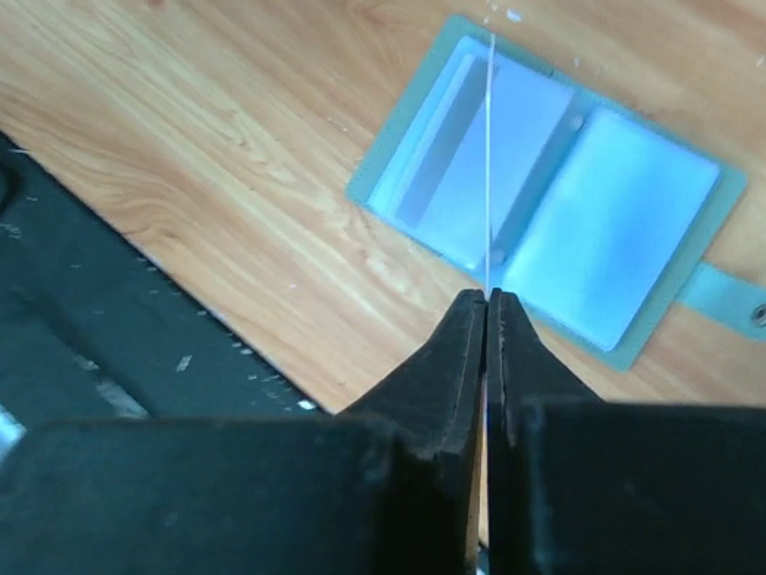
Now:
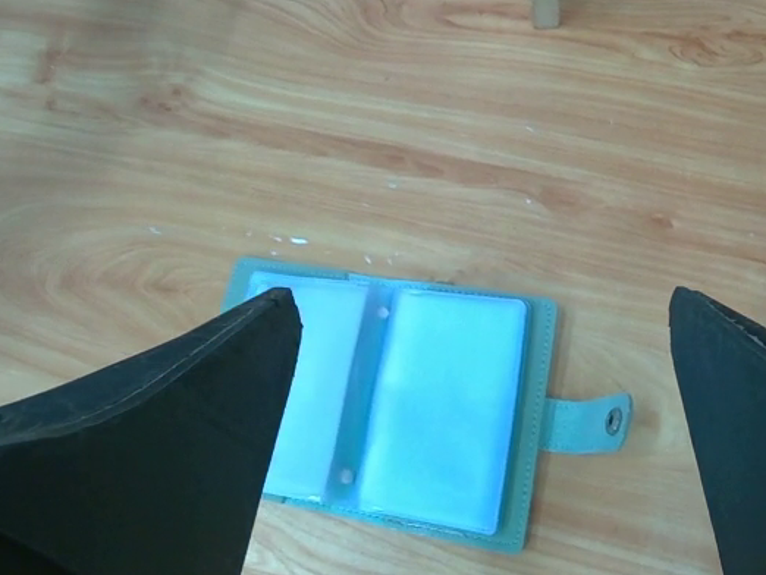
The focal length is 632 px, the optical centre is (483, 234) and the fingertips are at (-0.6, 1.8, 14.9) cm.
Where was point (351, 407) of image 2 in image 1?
[523, 200]
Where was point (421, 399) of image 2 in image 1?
[586, 217]
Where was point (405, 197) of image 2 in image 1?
[635, 8]
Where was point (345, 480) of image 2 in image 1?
[497, 259]
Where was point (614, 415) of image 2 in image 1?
out of view
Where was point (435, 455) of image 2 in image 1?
[582, 271]
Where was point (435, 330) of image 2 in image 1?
[622, 161]
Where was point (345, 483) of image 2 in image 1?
[496, 262]
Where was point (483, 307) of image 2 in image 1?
[678, 158]
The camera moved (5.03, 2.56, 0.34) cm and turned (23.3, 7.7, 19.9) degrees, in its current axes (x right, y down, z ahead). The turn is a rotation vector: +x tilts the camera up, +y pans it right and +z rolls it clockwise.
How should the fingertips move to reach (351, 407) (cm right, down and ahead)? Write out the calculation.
Match in image 1: (523, 200)
Lens distortion: small
Without the rotation = (523, 200) rotated by (-23.3, -7.7, -19.9) degrees = (470, 464)
Shift in x = 470 - 351 = 119 px
Pixels from centre = 470 - 483 = -13 px
Depth = (focal length × move right - pixels from centre × move ahead) / shift = (632 × 5.03 - (-13) × 0.34) / 119 = (3178.96 - (-4.42)) / 119 = 3183.38 / 119 = 26.8 cm
Right of the camera = (x - centre x) × depth / focal length = (351 - 483) × 26.8 / 632 = -5.6 cm
Down from the camera = (y - centre y) × depth / focal length = (407 - 234) × 26.8 / 632 = 7.3 cm
Offset = (right, down, depth) - fingertips = (-5.6, 7.3, 26.8) - (-0.6, 1.8, 14.9) = (-5.0, 5.5, 11.9) cm
Is that point where the fingertips would close? no
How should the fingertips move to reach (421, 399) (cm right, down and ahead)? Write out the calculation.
Match in image 1: (586, 217)
Lens distortion: small
Without the rotation = (586, 217) rotated by (-23.3, -7.7, -19.9) degrees = (538, 457)
Shift in x = 538 - 421 = 117 px
Pixels from centre = 538 - 483 = 55 px
Depth = (focal length × move right - pixels from centre × move ahead) / shift = (632 × 5.03 - 55 × 0.34) / 117 = (3178.96 - 18.7) / 117 = 3160.26 / 117 = 27.0 cm
Right of the camera = (x - centre x) × depth / focal length = (421 - 483) × 27.0 / 632 = -2.6 cm
Down from the camera = (y - centre y) × depth / focal length = (399 - 234) × 27.0 / 632 = 7.0 cm
Offset = (right, down, depth) - fingertips = (-2.6, 7.0, 27.0) - (-0.6, 1.8, 14.9) = (-2.0, 5.2, 12.1) cm
Is that point where the fingertips would close? no
